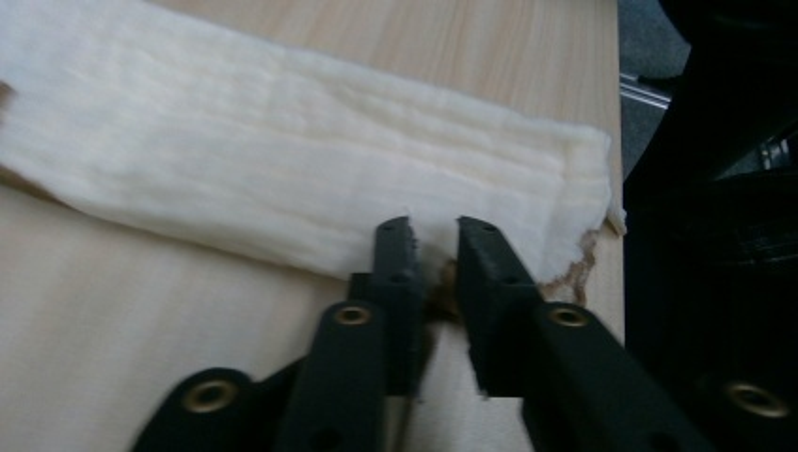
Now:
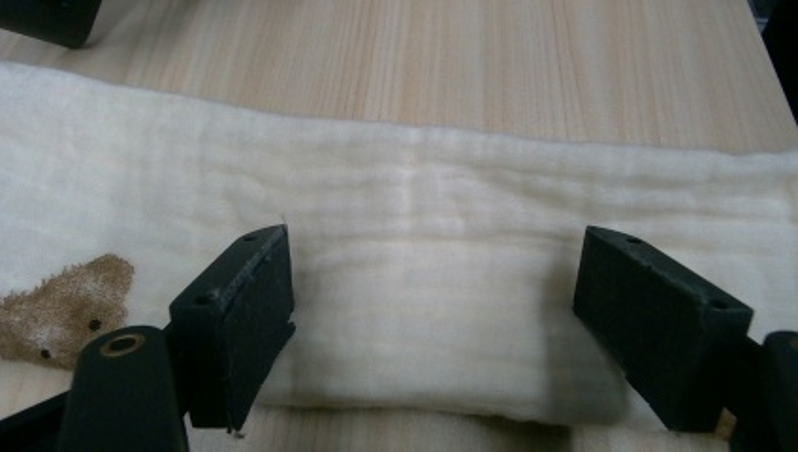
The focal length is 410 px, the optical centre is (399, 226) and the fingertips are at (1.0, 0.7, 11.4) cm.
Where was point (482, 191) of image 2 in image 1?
[325, 101]
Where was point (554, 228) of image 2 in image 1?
[377, 140]
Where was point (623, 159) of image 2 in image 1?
[438, 95]
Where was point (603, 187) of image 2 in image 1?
[418, 112]
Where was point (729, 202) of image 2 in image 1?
[516, 149]
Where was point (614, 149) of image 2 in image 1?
[432, 87]
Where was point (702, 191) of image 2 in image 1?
[497, 135]
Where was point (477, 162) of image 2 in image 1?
[323, 78]
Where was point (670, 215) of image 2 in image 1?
[470, 149]
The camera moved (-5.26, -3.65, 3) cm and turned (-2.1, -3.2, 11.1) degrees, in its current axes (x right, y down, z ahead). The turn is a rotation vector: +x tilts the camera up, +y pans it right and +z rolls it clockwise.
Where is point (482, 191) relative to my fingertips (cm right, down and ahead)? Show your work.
Match in image 1: (325, 101)
Lens distortion: small
Corrected for the turn = (325, 101) rotated by (2.1, 3.2, -11.1) degrees = (324, 100)
Shift in x = 324 - 482 = -158 px
Pixels from centre = 324 - 399 = -75 px
Depth = (focal length * move right - pixels from centre * move ahead) / shift = (410 * (-5.26) - (-75) * 3) / (-158) = (-2156.6 - (-225)) / (-158) = -1931.6 / (-158) = 12.2 cm
Right of the camera = (x - centre x) * depth / focal length = (482 - 399) * 12.2 / 410 = 2.5 cm
Down from the camera = (y - centre y) * depth / focal length = (191 - 226) * 12.2 / 410 = -1.0 cm
Offset = (right, down, depth) - fingertips = (2.5, -1.0, 12.2) - (1.0, 0.7, 11.4) = (1.5, -1.7, 0.8) cm
Would the fingertips close on that exact spot? maybe
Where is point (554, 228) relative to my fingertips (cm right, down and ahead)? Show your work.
Match in image 1: (377, 140)
Lens distortion: small
Corrected for the turn = (377, 140) rotated by (2.1, 3.2, -11.1) degrees = (382, 128)
Shift in x = 382 - 554 = -172 px
Pixels from centre = 382 - 399 = -17 px
Depth = (focal length * move right - pixels from centre * move ahead) / shift = (410 * (-5.26) - (-17) * 3) / (-172) = (-2156.6 - (-51)) / (-172) = -2105.6 / (-172) = 12.2 cm
Right of the camera = (x - centre x) * depth / focal length = (554 - 399) * 12.2 / 410 = 4.6 cm
Down from the camera = (y - centre y) * depth / focal length = (228 - 226) * 12.2 / 410 = 0.1 cm
Offset = (right, down, depth) - fingertips = (4.6, 0.1, 12.2) - (1.0, 0.7, 11.4) = (3.6, -0.6, 0.8) cm
Would the fingertips close on that exact spot? maybe
